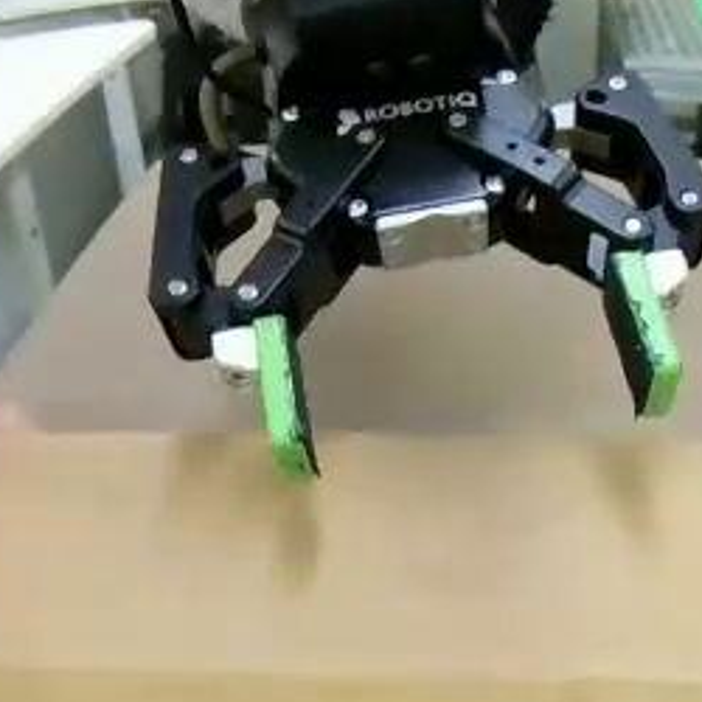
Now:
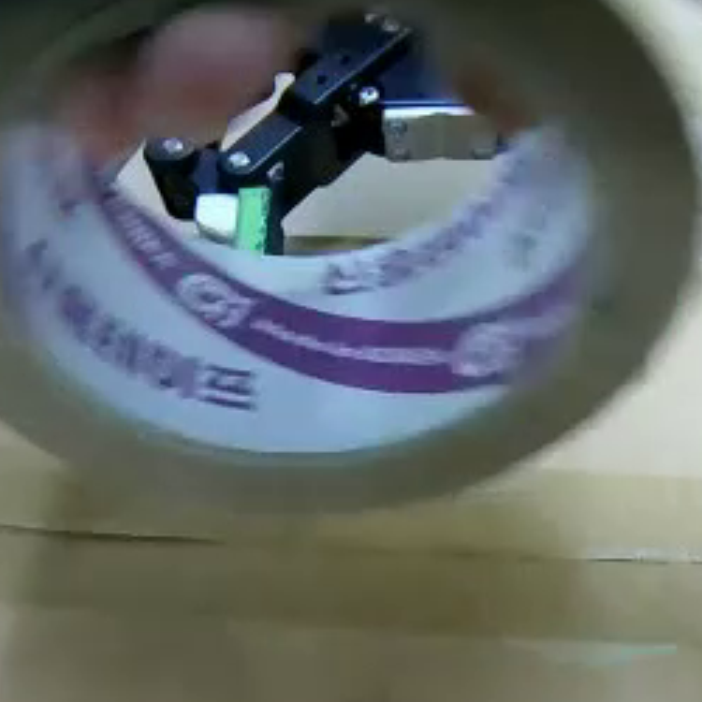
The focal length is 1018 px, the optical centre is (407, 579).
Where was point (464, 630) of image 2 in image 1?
out of view
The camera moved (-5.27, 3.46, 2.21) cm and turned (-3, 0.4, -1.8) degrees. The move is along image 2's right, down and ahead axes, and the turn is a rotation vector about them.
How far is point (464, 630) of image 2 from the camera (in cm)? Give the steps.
In image 1: out of view, so can't triangulate
Depth by eye ~ 17.6 cm
